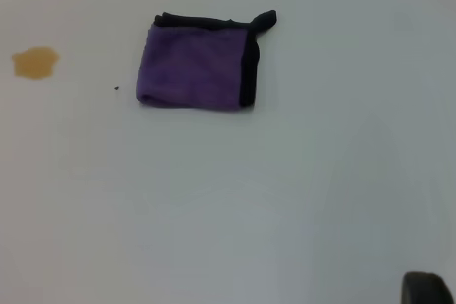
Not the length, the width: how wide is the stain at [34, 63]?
0.039 meters
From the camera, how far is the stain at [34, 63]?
0.597 meters
